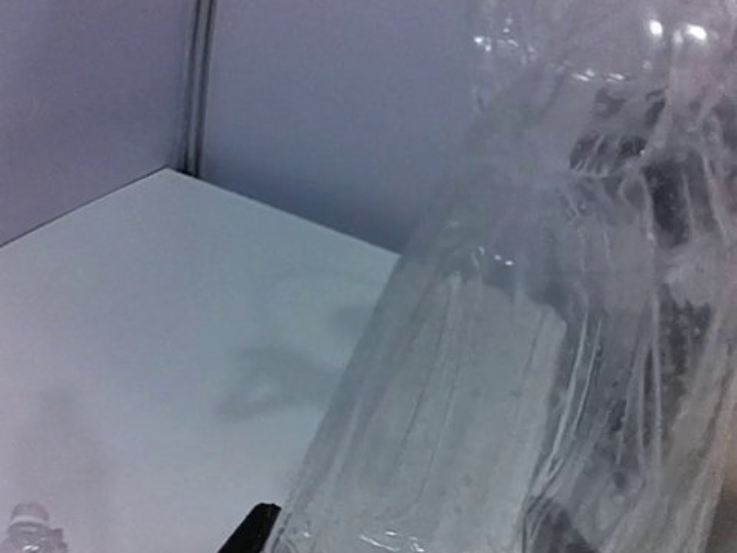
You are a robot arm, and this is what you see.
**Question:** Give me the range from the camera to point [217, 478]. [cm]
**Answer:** 40 cm.

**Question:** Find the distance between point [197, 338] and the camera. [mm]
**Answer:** 537 mm.

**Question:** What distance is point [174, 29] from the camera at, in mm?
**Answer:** 731 mm.

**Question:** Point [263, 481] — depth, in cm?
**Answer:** 41 cm.

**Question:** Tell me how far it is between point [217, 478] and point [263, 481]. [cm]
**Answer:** 4 cm.

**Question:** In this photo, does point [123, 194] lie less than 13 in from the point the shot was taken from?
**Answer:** No.

